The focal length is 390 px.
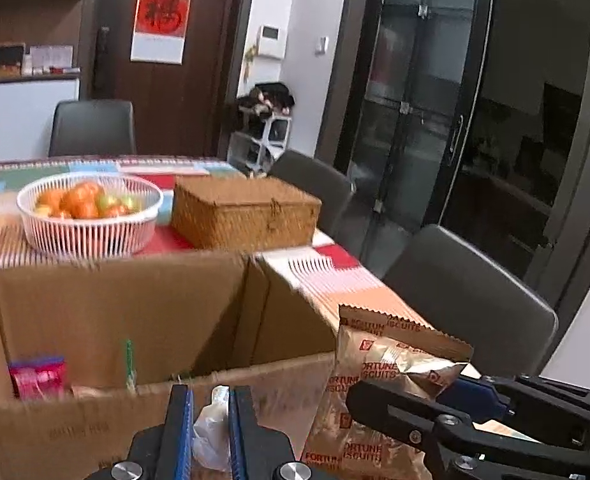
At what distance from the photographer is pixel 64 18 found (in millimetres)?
1620

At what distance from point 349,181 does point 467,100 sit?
0.879 m

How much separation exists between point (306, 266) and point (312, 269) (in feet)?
0.039

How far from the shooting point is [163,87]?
2274 millimetres

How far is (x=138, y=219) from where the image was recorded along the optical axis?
1.799ft

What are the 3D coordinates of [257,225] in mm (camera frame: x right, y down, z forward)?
(-64, -26, 675)

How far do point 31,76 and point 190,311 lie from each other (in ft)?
5.986

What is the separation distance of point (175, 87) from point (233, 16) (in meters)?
0.608

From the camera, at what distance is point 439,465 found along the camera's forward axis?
0.339 feet

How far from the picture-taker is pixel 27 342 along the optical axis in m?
0.261

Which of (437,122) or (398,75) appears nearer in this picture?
(437,122)

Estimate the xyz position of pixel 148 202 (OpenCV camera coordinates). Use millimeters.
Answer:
(-262, -72, 676)

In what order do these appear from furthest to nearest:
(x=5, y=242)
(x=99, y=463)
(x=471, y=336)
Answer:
(x=471, y=336) > (x=5, y=242) > (x=99, y=463)

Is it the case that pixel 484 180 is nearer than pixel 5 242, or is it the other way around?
pixel 5 242

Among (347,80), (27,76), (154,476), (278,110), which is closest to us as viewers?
(154,476)

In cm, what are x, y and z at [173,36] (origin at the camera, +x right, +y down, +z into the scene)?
(-68.1, -131.4, 216.0)

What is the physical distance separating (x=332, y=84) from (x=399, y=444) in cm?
206.4

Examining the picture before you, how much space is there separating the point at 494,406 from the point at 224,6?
105.47 inches

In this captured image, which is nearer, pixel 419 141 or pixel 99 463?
pixel 99 463

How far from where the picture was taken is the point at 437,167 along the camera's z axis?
1.615 m

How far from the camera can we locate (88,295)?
0.911ft

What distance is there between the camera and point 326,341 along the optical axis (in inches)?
10.50

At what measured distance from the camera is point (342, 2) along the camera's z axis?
1867mm
